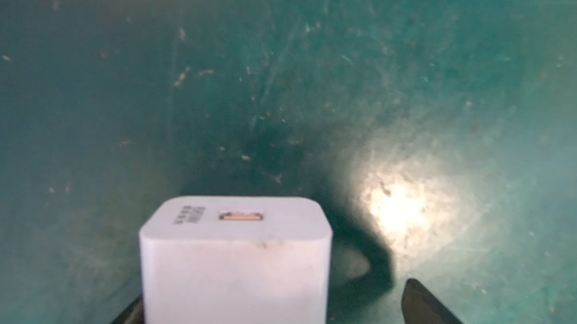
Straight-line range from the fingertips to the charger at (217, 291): 3.9 cm.
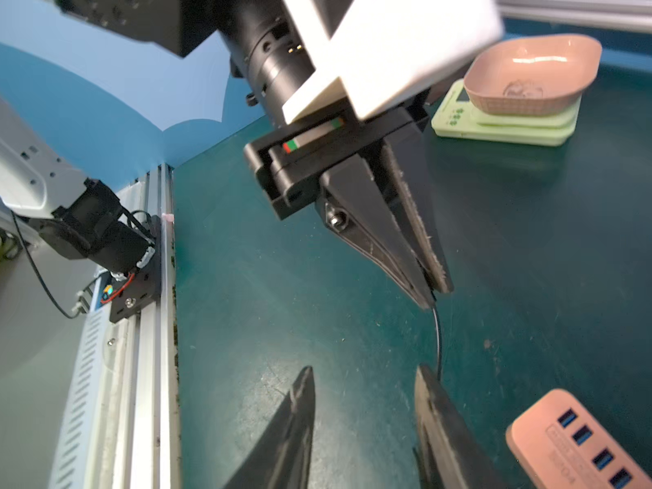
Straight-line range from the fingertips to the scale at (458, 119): 41.8 cm.
